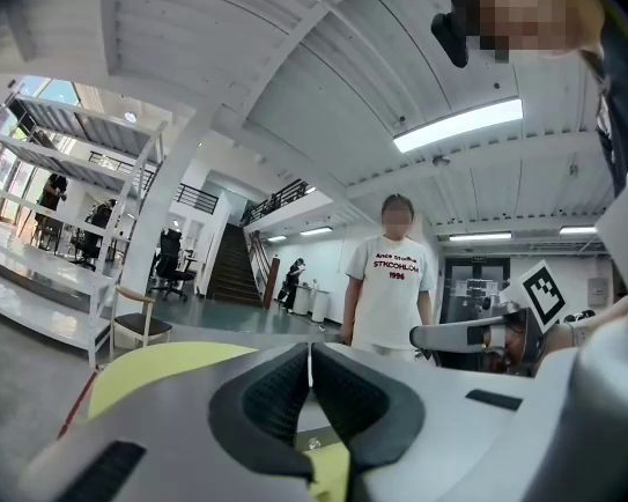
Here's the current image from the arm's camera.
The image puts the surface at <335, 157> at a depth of 234 centimetres.
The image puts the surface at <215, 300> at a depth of 319 centimetres.
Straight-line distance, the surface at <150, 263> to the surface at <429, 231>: 447 centimetres.
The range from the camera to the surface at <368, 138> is 188 centimetres.
